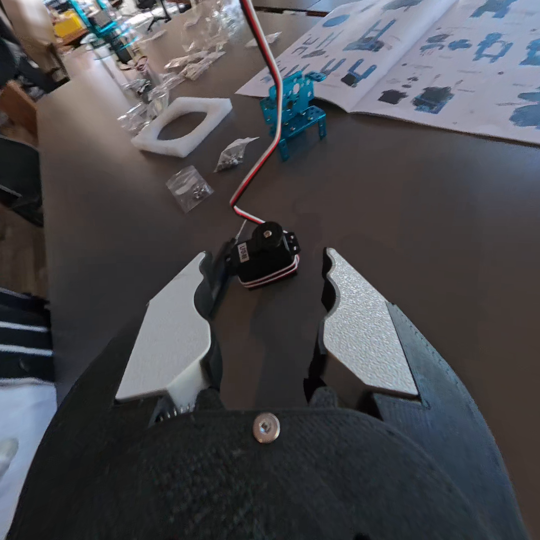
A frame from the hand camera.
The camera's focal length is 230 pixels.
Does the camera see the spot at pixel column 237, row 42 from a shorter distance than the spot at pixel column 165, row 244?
Nope.
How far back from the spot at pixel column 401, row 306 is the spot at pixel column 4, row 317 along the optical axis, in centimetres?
4.6 cm.
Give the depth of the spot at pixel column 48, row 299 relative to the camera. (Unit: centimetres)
24.4 cm.
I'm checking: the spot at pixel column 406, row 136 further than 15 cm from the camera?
Yep.
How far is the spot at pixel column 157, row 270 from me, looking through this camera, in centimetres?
22.3 cm.
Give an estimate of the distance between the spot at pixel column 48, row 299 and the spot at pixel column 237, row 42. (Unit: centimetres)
58.0 cm.
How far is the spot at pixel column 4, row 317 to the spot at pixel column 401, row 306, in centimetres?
32.3 cm.
